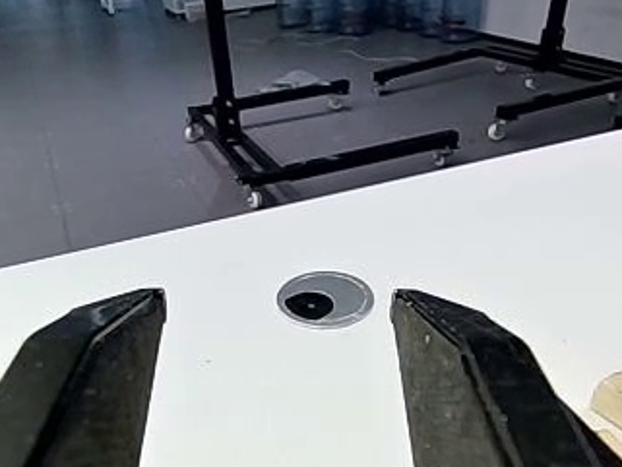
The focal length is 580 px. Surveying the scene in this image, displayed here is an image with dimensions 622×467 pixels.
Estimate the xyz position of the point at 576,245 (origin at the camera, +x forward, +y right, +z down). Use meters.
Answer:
(0.400, 0.178, 0.008)

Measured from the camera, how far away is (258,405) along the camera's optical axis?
283 mm

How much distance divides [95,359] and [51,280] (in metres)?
0.347

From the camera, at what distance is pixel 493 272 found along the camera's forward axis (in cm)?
37.6

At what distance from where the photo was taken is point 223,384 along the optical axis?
298mm

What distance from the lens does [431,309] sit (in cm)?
8.9

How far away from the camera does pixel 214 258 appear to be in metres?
0.403

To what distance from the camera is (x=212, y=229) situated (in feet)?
1.440

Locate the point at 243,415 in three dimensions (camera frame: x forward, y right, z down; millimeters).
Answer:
(279, -33, 88)

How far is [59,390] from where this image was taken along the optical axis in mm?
66

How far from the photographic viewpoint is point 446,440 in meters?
0.075

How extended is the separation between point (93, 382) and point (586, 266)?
0.368 meters

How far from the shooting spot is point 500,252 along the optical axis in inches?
15.62

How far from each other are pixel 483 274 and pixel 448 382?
0.312 m

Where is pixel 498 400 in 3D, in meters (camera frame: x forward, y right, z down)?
(0.066, 0.021, 0.019)
